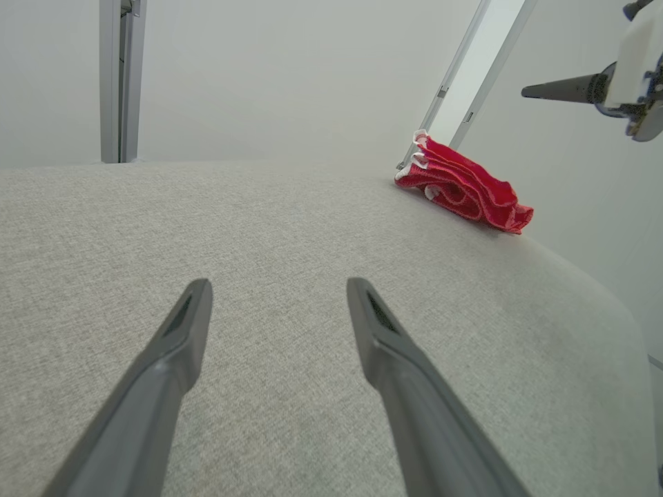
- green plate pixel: no green plate in view
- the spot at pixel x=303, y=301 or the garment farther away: the garment
